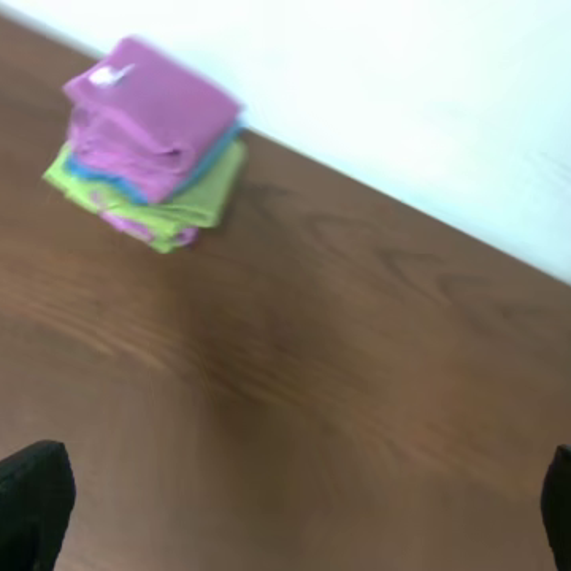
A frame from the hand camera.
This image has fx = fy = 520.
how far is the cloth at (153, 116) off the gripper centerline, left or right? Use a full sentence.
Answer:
Measured left/right from the fingertips, the cloth at (153, 116) sits 14.1 cm left.
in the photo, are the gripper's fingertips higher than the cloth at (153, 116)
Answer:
No.
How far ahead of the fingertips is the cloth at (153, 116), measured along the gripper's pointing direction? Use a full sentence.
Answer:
The gripper's remaining advance to be level with the cloth at (153, 116) is 42.5 cm.
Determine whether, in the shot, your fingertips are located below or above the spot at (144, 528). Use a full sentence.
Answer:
In the shot, the fingertips are above the spot at (144, 528).
